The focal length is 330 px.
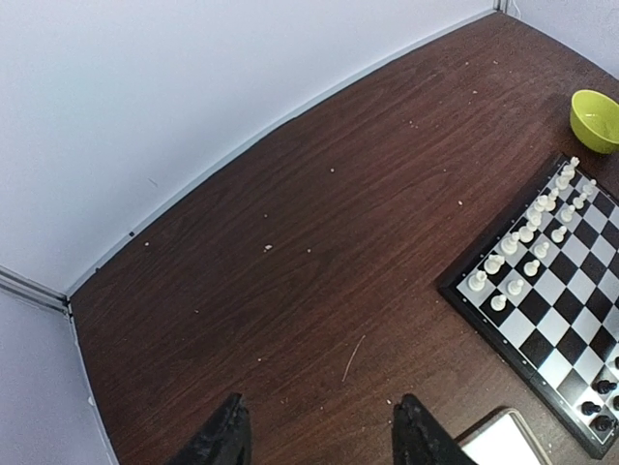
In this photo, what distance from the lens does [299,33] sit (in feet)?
1.42

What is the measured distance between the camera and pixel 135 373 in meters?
0.38

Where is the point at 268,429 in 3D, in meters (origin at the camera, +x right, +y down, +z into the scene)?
(-0.055, 0.208, 0.319)

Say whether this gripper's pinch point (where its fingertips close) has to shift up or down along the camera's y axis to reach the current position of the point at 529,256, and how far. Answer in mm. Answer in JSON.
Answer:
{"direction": "up", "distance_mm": 37}

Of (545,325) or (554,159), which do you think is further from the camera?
(554,159)

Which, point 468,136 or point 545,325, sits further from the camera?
point 468,136

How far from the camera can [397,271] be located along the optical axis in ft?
1.20

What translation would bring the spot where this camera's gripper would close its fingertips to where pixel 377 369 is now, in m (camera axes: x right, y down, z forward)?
(0.062, 0.083, 0.232)

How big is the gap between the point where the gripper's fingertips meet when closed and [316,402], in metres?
0.26

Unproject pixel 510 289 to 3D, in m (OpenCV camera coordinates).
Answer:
(0.207, 0.051, 0.307)

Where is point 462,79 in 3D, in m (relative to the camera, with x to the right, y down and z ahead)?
(0.249, -0.278, 0.478)

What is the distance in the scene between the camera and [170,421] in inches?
13.51

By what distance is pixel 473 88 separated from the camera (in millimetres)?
465

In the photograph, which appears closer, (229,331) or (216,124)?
(229,331)

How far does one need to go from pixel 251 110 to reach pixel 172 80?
14.5 cm

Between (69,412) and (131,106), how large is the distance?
0.46 metres

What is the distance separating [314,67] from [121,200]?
1.262ft

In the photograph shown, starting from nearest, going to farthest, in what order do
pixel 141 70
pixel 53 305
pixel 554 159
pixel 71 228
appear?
pixel 141 70 < pixel 554 159 < pixel 71 228 < pixel 53 305

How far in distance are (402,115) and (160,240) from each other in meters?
0.42

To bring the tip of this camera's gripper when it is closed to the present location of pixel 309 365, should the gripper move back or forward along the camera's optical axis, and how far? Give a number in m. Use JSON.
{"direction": "forward", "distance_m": 0.250}

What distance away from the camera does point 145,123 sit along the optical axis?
399mm

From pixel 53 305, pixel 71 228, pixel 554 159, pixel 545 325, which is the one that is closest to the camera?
pixel 545 325

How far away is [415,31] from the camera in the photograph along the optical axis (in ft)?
1.77

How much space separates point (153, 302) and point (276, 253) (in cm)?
19.8

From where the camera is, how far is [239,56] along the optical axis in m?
0.41

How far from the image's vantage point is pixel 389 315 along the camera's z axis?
348mm

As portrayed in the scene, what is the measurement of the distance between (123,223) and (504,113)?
649 millimetres
